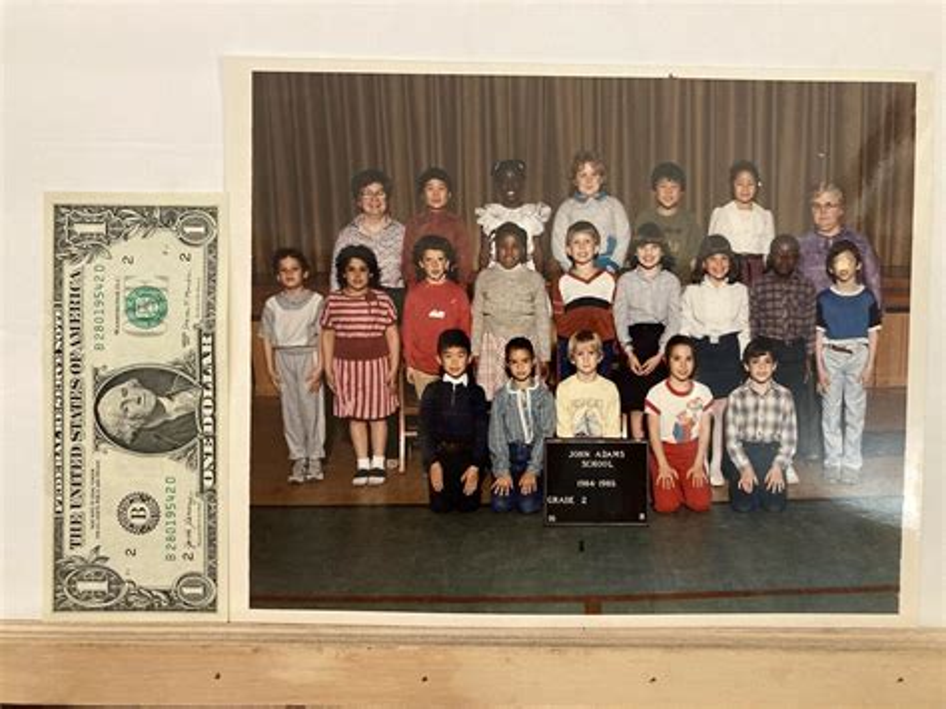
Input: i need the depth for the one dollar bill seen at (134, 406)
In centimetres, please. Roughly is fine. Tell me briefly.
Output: The one dollar bill seen at (134, 406) sits 59 cm from the camera.
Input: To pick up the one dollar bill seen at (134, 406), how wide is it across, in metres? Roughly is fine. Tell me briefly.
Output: The true width of the one dollar bill seen at (134, 406) is 0.06 m.
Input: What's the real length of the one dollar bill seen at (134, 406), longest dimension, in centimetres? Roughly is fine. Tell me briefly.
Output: The overall length of the one dollar bill seen at (134, 406) works out to 15 cm.
